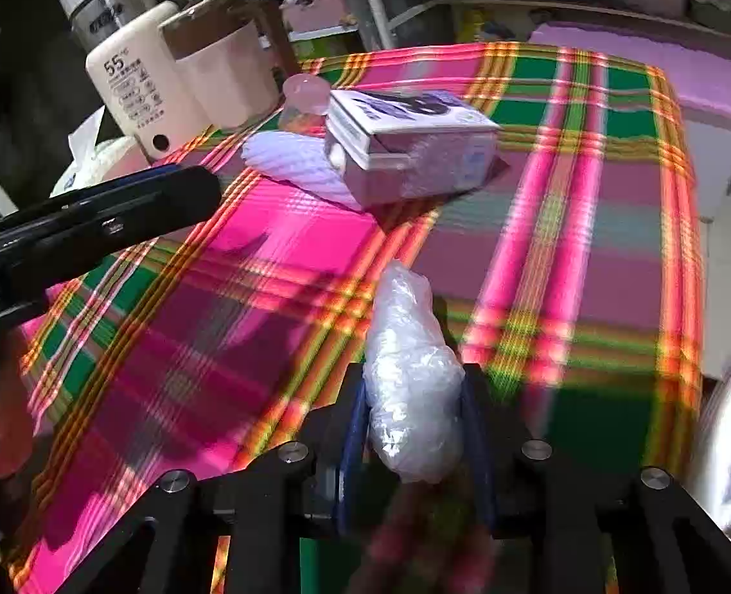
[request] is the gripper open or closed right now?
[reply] it's closed around something.
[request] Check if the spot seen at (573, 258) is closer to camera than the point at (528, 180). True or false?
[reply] true
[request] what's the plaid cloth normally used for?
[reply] covering a table
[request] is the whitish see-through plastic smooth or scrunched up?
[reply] scrunched up
